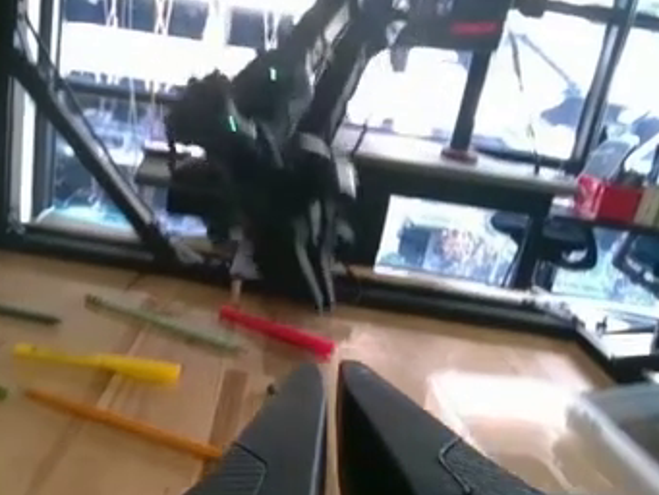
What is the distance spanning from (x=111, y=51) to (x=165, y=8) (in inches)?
14.21

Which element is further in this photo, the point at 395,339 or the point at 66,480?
the point at 395,339

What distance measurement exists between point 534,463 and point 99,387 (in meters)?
0.337

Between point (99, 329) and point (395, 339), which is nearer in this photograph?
point (99, 329)

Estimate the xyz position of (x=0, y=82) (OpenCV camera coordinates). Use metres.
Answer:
(-0.361, -0.182, 0.663)

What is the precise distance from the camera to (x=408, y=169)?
3.621ft

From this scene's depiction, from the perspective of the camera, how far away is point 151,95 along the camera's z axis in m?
3.272

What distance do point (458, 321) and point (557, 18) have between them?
3.170 m

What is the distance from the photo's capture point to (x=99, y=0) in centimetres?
319.9

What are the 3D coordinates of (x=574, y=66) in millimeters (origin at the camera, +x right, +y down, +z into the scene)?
(1289, -955, 3538)

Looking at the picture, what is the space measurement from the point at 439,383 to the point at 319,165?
231 millimetres

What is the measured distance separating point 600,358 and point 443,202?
0.471 m

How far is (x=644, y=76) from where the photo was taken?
3.528 m

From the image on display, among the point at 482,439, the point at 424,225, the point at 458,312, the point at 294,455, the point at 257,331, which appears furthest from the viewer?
the point at 424,225

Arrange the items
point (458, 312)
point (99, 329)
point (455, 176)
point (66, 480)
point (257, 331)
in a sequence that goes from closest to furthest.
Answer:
1. point (66, 480)
2. point (99, 329)
3. point (257, 331)
4. point (458, 312)
5. point (455, 176)

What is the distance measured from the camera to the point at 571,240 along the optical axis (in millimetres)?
3146

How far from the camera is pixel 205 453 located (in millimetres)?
403

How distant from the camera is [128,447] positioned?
397 millimetres

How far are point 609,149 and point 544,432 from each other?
121.51 inches

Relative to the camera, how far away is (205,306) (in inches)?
26.24

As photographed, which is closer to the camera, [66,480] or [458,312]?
[66,480]

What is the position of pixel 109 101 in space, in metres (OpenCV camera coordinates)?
(-1.179, -0.777, 3.282)

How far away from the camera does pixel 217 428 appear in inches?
17.51
